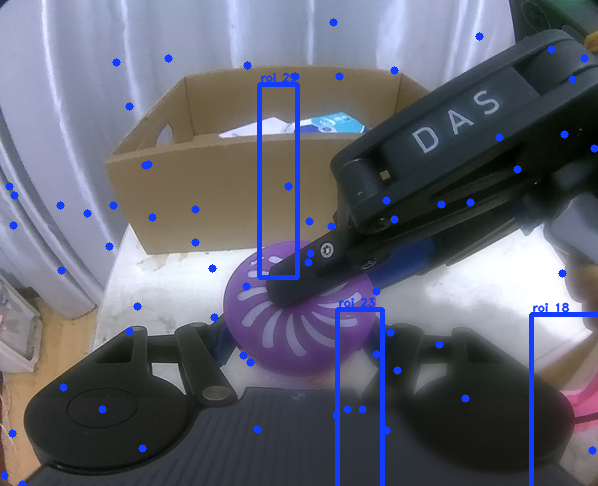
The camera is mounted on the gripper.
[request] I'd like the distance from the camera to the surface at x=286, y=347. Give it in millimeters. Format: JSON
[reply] {"result_mm": 107}
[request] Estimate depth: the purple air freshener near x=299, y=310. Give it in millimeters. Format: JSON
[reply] {"result_mm": 116}
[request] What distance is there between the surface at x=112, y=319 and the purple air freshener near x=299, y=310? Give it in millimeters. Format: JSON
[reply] {"result_mm": 226}
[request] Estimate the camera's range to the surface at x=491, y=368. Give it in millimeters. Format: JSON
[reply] {"result_mm": 63}
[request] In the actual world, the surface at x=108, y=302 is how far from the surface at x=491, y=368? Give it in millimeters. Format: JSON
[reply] {"result_mm": 316}
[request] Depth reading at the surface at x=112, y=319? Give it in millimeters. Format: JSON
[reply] {"result_mm": 232}
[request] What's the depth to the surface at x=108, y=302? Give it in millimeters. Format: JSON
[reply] {"result_mm": 243}
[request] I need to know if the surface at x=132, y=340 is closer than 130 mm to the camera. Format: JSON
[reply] {"result": true}
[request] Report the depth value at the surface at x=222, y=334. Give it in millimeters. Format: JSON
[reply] {"result_mm": 114}
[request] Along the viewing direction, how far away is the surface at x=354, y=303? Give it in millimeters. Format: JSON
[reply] {"result_mm": 117}
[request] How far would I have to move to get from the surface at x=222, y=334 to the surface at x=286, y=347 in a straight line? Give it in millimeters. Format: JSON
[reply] {"result_mm": 29}
